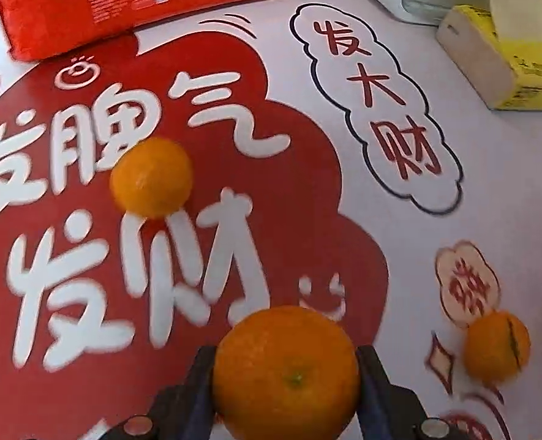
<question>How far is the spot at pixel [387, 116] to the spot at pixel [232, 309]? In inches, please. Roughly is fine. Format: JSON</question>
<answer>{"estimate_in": 7}</answer>
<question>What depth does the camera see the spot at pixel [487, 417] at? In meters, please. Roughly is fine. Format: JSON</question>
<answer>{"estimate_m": 0.17}</answer>
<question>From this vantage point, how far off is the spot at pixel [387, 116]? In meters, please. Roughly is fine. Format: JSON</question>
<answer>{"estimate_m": 0.25}</answer>
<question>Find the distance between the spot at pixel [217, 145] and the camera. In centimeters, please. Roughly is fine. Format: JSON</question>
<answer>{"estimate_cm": 22}</answer>
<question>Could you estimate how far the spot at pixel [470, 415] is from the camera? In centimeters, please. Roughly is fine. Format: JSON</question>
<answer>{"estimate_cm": 17}</answer>
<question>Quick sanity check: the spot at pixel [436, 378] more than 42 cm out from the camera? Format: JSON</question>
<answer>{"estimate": false}</answer>
